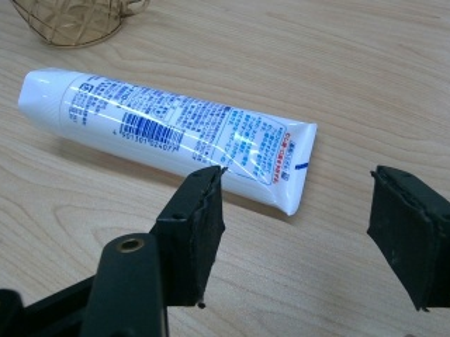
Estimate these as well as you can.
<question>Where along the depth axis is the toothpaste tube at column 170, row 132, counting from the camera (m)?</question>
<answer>Roughly 0.151 metres from the viewpoint.</answer>
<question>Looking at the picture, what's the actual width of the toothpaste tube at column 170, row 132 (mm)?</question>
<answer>41 millimetres or so.</answer>
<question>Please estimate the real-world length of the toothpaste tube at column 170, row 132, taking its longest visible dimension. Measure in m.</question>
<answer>Looks like 0.153 metres.</answer>
